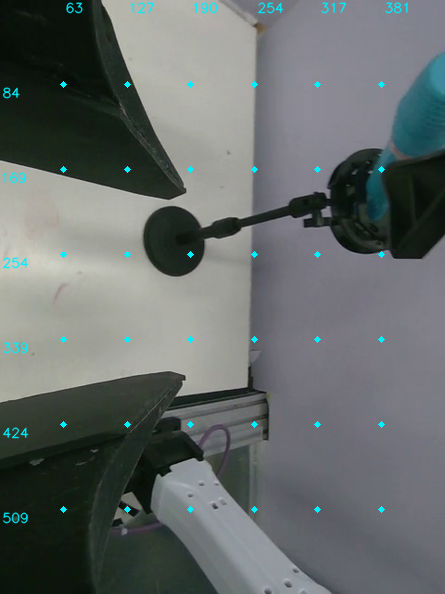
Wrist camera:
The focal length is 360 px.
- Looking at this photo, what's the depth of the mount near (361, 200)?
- 35 centimeters
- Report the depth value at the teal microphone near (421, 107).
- 23 centimeters
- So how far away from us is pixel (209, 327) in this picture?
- 63 centimeters
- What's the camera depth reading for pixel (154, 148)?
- 11 centimeters
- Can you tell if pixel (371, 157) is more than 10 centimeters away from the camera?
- yes
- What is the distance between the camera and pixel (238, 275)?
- 68 centimeters
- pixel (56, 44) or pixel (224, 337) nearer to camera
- pixel (56, 44)
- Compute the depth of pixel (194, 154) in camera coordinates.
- 61 centimeters
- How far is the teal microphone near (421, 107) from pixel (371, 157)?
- 13 centimeters
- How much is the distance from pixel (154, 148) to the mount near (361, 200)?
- 30 centimeters
